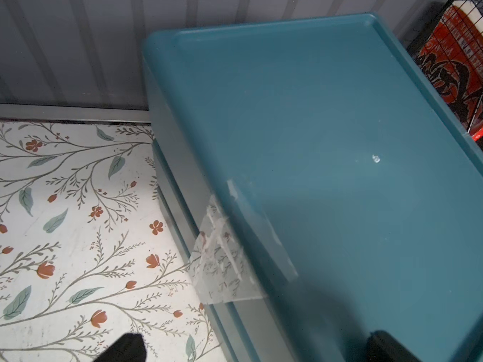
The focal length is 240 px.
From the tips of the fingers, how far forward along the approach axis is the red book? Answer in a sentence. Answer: In the pointing direction, the distance still to close between the jaws and the red book is 11.1 inches.
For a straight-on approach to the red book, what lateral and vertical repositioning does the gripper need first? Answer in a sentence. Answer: To line the gripper up with the red book, it should move 10.1 inches to the right and 4.5 inches up.
